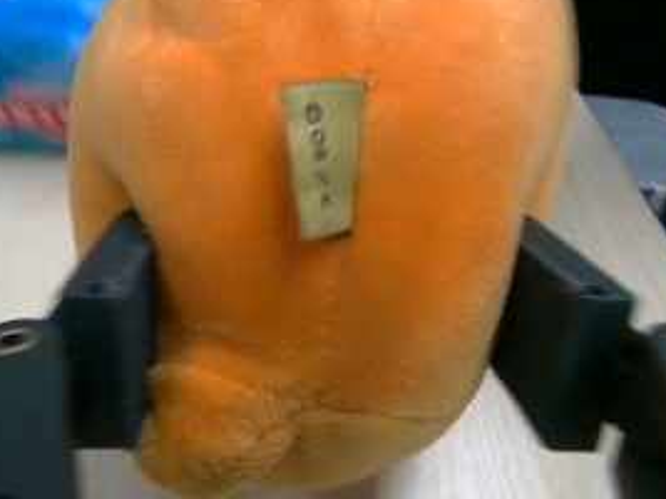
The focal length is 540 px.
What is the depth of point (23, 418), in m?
0.053
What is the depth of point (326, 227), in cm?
7.3
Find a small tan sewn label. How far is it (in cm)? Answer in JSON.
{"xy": [324, 157], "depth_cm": 7.1}
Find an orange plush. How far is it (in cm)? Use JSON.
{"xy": [316, 202], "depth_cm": 7.2}
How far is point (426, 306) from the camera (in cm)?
7.3
